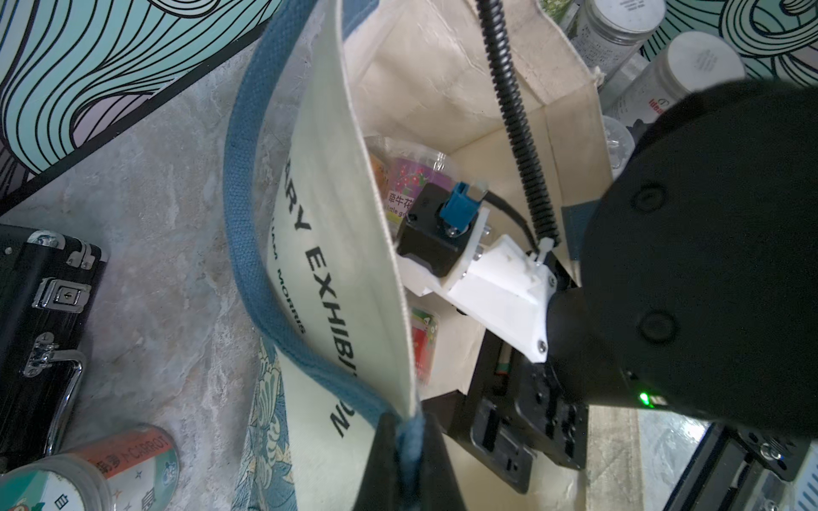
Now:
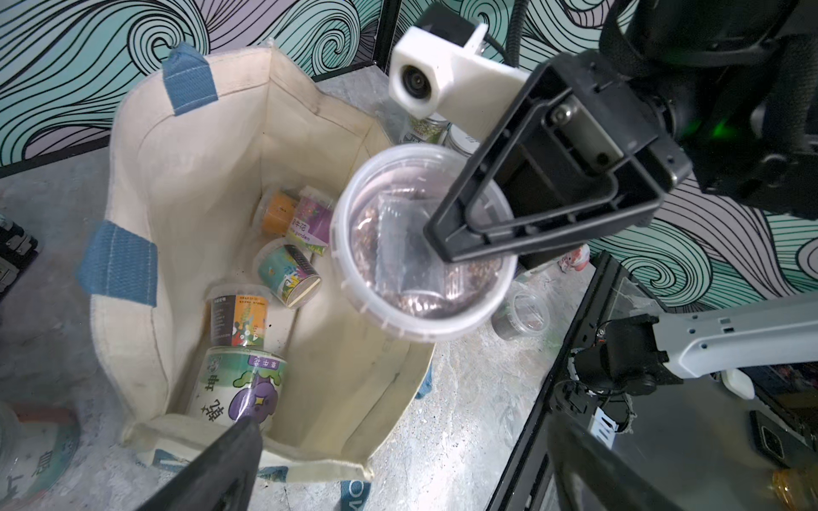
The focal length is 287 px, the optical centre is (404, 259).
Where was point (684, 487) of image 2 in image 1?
out of view
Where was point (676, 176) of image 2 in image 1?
moved
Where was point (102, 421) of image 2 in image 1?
[197, 442]
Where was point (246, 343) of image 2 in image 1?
hidden
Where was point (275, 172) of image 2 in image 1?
hidden
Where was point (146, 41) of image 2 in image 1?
out of view
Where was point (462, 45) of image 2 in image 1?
moved
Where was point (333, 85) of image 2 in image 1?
out of view
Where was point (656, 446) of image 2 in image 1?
out of view
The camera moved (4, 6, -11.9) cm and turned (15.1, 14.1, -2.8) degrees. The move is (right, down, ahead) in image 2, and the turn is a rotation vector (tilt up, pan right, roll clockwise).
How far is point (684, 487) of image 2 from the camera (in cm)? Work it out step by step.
In image 1: out of view, so can't triangulate
Estimated depth ~ 44.4 cm
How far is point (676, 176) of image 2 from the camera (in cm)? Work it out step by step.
In image 1: it moved, so can't triangulate
Estimated depth ~ 10.6 cm
